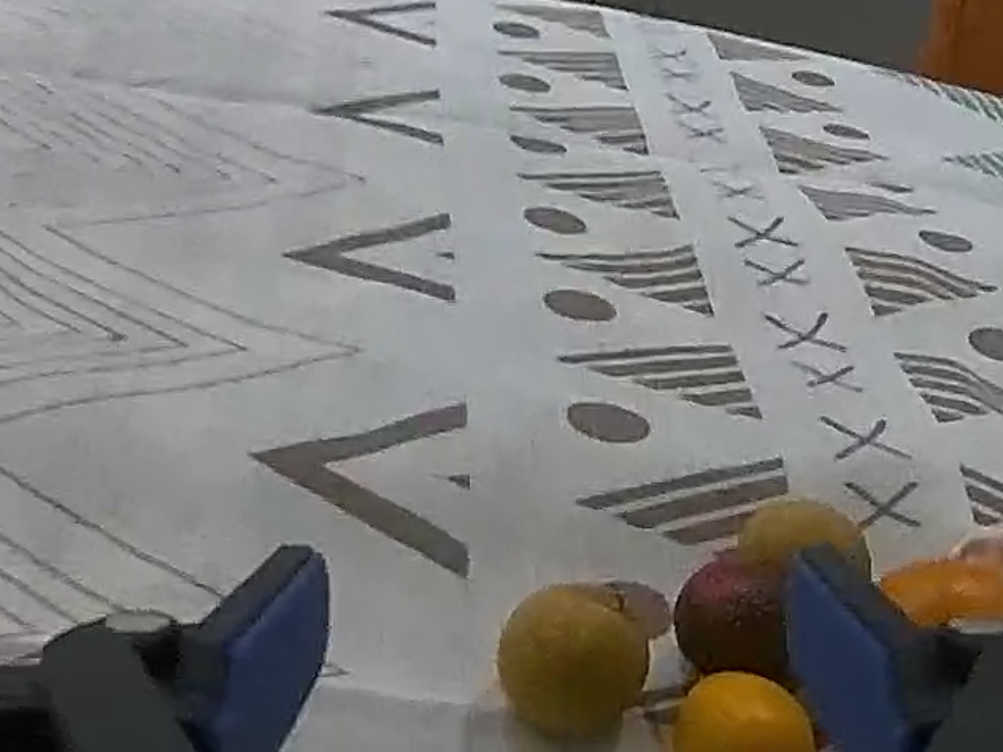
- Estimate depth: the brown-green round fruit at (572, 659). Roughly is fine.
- Roughly 19 centimeters from the viewpoint.
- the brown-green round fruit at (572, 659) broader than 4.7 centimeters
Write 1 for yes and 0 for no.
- 0
